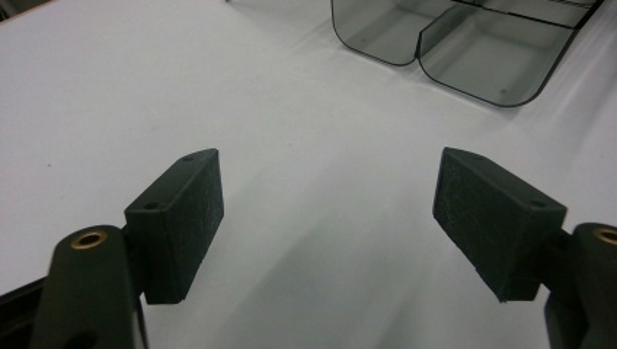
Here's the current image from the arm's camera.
Question: How far do you reckon the point at (x=227, y=255) is from the point at (x=293, y=147)?
A. 9.7cm
B. 6.1cm
Answer: B

Question: How far do you reckon the point at (x=63, y=202) is from the point at (x=197, y=79)?
A. 35.9cm
B. 10.2cm
C. 19.2cm
Answer: B

Question: How far do you reckon the point at (x=186, y=133) is from the point at (x=456, y=169)?
A. 13.7cm
B. 28.6cm
Answer: A

